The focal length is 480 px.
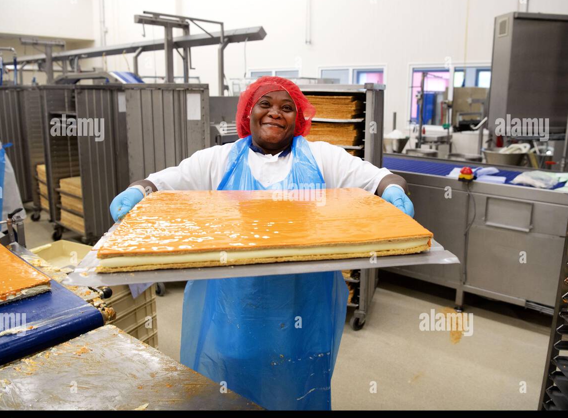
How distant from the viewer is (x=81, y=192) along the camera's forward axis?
4.51m

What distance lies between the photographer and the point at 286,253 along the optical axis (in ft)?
3.46

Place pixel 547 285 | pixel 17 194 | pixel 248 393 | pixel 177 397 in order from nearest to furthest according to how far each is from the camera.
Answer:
pixel 177 397 < pixel 248 393 < pixel 547 285 < pixel 17 194

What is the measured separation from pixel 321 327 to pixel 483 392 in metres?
1.37

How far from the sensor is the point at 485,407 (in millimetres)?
2345

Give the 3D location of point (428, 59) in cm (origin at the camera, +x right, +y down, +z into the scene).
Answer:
(204, -210, 666)

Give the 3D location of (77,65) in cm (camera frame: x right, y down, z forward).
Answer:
(-312, -217, 732)

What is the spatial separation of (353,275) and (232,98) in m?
1.71

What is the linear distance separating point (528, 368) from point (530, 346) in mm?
294

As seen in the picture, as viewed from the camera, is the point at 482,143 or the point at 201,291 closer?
the point at 201,291

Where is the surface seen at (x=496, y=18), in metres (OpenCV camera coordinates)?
(1.78, -1.59, 3.94)

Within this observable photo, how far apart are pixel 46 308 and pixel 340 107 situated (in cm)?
218

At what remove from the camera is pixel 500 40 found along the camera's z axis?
397cm

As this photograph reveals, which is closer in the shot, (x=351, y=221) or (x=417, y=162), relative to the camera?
(x=351, y=221)

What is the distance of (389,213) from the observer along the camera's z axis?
4.19 ft

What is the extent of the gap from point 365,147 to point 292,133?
1360 mm

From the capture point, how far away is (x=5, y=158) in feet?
12.6

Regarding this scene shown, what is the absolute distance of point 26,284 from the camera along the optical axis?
4.24 ft

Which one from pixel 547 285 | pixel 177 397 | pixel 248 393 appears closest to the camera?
pixel 177 397

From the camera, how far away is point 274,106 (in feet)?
5.44

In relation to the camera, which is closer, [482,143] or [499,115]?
[499,115]

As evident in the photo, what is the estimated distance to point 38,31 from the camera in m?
10.8

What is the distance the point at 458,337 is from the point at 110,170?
10.8 feet
